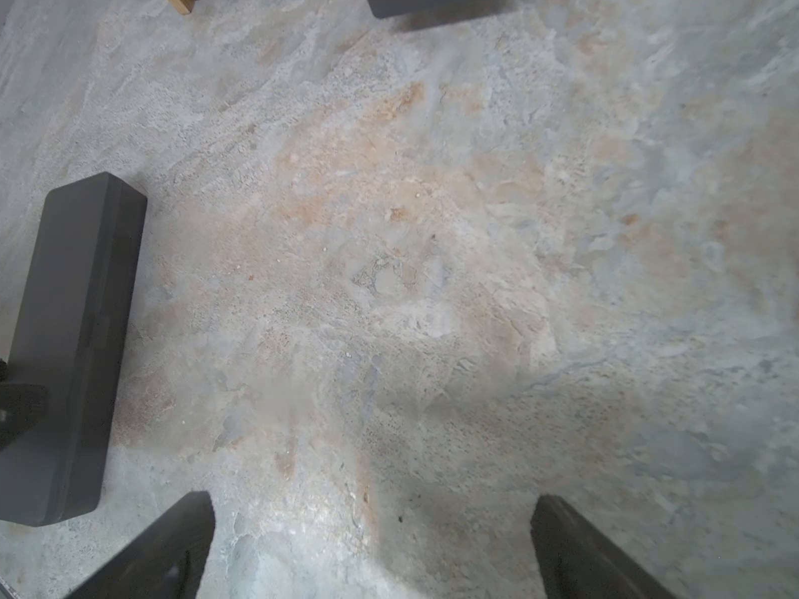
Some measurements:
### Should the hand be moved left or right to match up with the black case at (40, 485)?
I'd say left.

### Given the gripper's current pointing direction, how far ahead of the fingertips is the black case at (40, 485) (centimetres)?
Approx. 6.0 cm.

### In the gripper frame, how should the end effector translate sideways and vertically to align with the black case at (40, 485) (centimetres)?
You'd move 18.2 cm to the left and 7.2 cm down.

